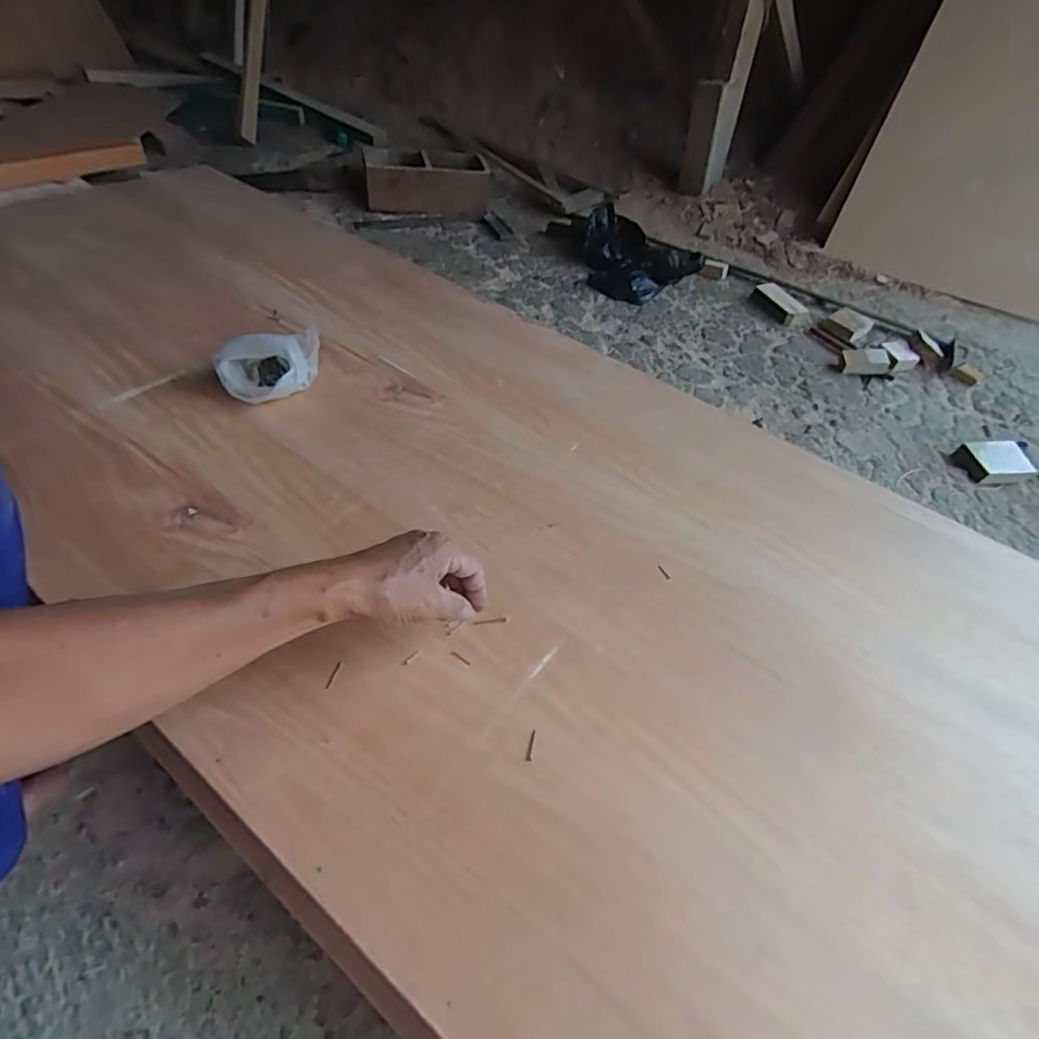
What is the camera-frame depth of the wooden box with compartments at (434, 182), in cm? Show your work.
Edge pixels: (364, 180), (490, 187)
Actual size parallel to the image plane: about 31.8 cm
Apparent size = sqrt((490 - 364)^2 + (187 - 180)^2) = 126 px
Focal length: about 570 px
Depth = focal length * actual size / apparent size = 570 * 31.8 / 126 = 143.9 cm
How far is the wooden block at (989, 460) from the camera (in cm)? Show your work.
Edge pixels: (952, 463), (1030, 460)
Actual size parallel to the image plane: about 13.3 cm
Apparent size = sqrt((1030 - 952)^2 + (463 - 460)^2) = 78 px
Depth = focal length * actual size / apparent size = 570 * 13.3 / 78 = 97.2 cm
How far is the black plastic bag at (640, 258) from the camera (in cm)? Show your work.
Edge pixels: (590, 214), (696, 274)
Actual size parallel to the image plane: about 27.8 cm
Apparent size = sqrt((696 - 590)^2 + (274 - 214)^2) = 122 px
Depth = focal length * actual size / apparent size = 570 * 27.8 / 122 = 129.9 cm
